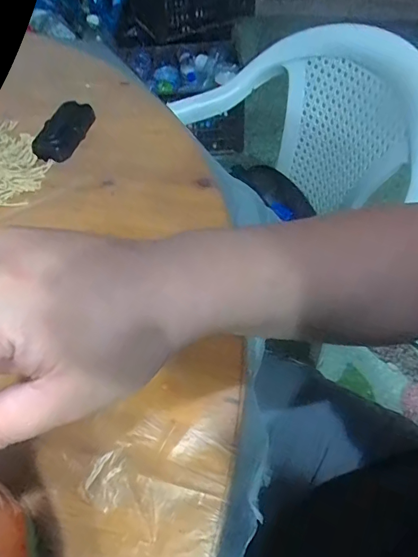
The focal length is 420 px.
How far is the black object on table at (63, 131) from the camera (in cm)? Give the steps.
Endpoints: (86, 103), (43, 160)
Physical size ≈ 9.4 cm
Size in the image = √((86 − 43)² + (160 − 103)²) = 71 px
Depth = focal length × physical size ÷ size in the image = 420 × 9.4 ÷ 71 = 55.6 cm
